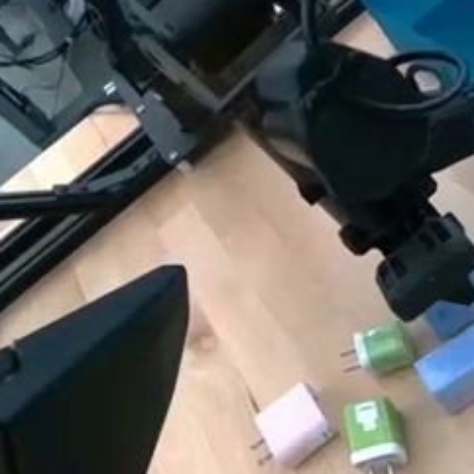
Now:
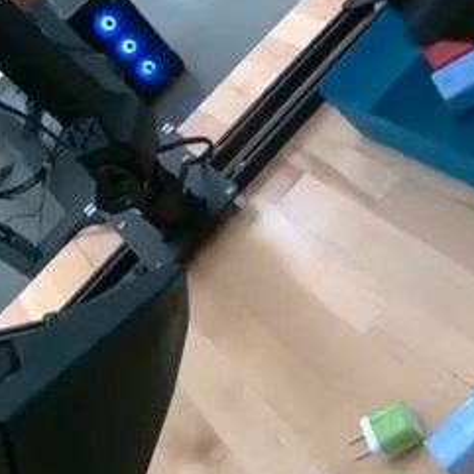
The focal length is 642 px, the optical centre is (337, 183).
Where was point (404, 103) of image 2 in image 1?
[447, 25]
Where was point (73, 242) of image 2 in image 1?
[89, 119]
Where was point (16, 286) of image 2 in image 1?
[27, 155]
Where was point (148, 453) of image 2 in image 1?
on the gripper
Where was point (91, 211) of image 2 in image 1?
[111, 90]
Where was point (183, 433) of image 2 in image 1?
hidden
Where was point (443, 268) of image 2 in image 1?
[459, 199]
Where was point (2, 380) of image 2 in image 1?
on the gripper
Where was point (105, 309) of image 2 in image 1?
on the gripper
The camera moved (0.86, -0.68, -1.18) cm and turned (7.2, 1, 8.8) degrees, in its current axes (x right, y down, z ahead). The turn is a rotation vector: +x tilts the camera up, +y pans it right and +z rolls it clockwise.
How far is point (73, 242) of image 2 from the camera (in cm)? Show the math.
In image 1: (89, 119)
Lens distortion: small
Without the rotation = (89, 119) rotated by (-7.2, -1, -8.8) degrees = (76, 239)
Parallax in x = 76 - 73 = 3 px, too small to triangulate
Depth: about 80.6 cm
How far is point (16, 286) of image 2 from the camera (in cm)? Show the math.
In image 1: (27, 155)
Lens distortion: small
Without the rotation = (27, 155) rotated by (-7.2, -1, -8.8) degrees = (16, 285)
Parallax in y = 285 - 286 = -1 px, too small to triangulate
Depth: about 230.2 cm
